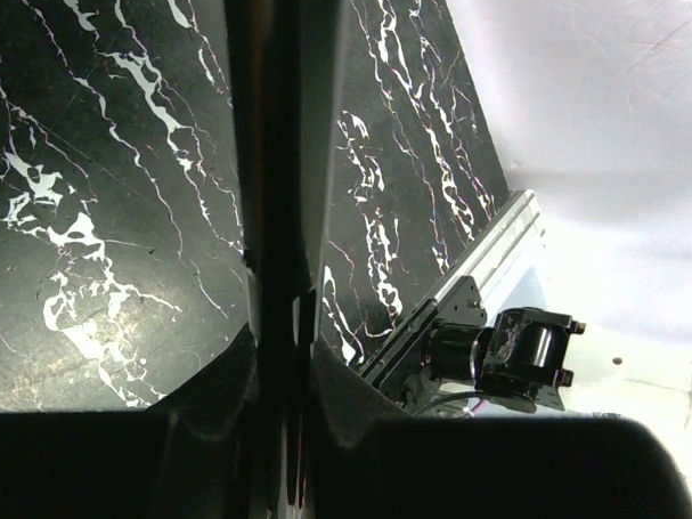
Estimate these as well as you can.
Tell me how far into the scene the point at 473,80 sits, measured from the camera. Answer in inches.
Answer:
24.4 in
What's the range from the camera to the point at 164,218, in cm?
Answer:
33.5 cm
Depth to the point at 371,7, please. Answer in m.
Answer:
0.491 m
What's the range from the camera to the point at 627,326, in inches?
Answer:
29.1 in
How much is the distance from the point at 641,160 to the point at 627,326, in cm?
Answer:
26.0 cm
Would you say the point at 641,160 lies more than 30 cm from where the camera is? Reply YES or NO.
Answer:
YES
